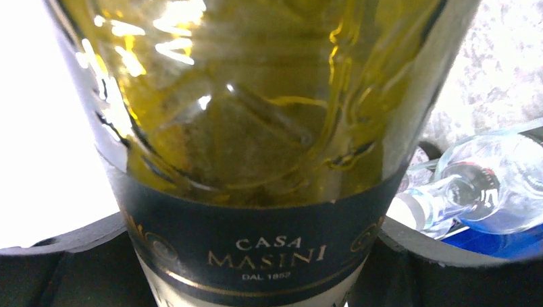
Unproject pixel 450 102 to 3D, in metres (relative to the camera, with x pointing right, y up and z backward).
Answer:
(0.259, 0.073, -0.420)

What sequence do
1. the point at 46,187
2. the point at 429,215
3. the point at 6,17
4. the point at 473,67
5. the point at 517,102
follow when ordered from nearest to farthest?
the point at 429,215 < the point at 517,102 < the point at 473,67 < the point at 6,17 < the point at 46,187

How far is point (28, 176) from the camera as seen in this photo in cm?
56.3

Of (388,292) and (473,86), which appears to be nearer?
(388,292)

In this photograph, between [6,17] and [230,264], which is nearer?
[230,264]

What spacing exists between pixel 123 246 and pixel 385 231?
0.263 ft

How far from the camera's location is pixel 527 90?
33.1 centimetres

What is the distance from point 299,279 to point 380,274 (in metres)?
0.04

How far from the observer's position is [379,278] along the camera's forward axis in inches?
3.49

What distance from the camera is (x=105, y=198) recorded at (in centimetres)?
61.5

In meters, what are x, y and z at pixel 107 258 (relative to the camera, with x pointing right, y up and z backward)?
(-0.044, -0.028, -0.077)

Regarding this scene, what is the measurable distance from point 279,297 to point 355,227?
0.02m

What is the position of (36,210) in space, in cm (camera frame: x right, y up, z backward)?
(-46.6, -11.4, -57.2)

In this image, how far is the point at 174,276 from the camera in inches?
2.69

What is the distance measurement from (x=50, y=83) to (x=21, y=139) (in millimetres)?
121

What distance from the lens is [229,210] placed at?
0.179 ft

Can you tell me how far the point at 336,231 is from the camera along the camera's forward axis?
63 mm

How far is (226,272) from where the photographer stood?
0.06 m

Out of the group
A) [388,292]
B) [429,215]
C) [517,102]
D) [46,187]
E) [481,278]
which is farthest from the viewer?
[46,187]

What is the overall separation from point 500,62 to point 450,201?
238 millimetres

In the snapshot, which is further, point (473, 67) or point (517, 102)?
point (473, 67)

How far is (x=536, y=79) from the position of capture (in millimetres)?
321

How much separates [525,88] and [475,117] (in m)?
0.07
